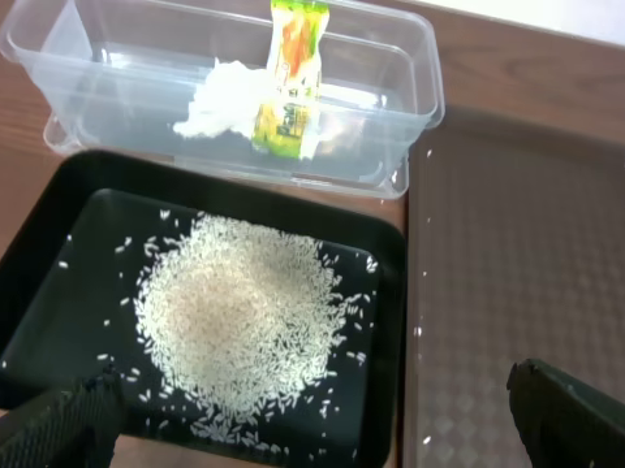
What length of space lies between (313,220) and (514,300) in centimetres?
19.2

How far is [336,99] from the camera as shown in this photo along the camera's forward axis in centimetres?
44.6

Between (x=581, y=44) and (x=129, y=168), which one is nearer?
(x=129, y=168)

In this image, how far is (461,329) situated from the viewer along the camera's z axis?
1.143 feet

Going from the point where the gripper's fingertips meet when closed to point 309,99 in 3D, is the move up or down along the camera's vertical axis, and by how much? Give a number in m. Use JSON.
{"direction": "up", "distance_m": 0.131}

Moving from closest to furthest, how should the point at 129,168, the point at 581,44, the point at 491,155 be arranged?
the point at 129,168
the point at 491,155
the point at 581,44

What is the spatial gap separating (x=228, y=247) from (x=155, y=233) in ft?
0.199

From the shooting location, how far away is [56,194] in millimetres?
312

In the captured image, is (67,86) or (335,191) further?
(335,191)

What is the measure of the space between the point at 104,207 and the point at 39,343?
4.55 inches

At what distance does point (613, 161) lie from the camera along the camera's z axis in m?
0.478

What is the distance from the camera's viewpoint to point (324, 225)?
14.00 inches

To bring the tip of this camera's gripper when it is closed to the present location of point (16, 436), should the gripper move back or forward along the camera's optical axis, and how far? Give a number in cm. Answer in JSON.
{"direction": "back", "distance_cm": 3.2}

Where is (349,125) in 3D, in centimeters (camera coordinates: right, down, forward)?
(2.8, -8.3, 32.1)

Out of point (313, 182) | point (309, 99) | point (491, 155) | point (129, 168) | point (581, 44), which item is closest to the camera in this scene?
point (309, 99)

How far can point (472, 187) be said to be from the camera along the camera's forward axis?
16.66 inches

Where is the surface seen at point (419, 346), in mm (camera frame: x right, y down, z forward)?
(85, 90, 335)

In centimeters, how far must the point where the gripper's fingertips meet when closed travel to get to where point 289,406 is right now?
22.3

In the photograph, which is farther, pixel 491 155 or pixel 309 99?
pixel 491 155

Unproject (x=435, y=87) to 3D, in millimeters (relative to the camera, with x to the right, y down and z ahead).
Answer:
(97, -116, 332)

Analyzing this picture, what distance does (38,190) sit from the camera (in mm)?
352

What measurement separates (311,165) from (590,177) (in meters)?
0.316

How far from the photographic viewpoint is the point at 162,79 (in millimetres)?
293

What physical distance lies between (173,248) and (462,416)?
0.259m

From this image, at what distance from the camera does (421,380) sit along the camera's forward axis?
0.323 m

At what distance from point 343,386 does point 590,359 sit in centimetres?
21.8

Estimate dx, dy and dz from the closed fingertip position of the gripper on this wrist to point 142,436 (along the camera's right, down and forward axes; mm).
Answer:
(-111, 99, 180)
